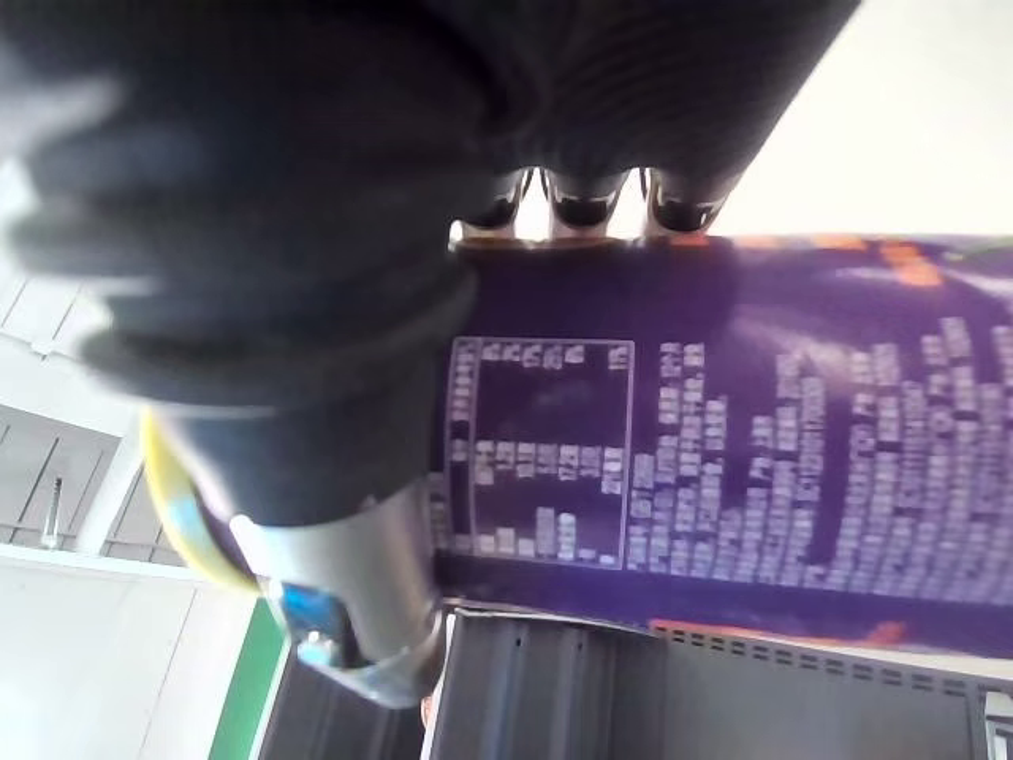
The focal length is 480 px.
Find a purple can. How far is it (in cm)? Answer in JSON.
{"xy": [713, 431], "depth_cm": 7.2}
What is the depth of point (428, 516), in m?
0.08
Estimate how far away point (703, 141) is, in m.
0.06
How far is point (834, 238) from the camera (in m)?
0.08
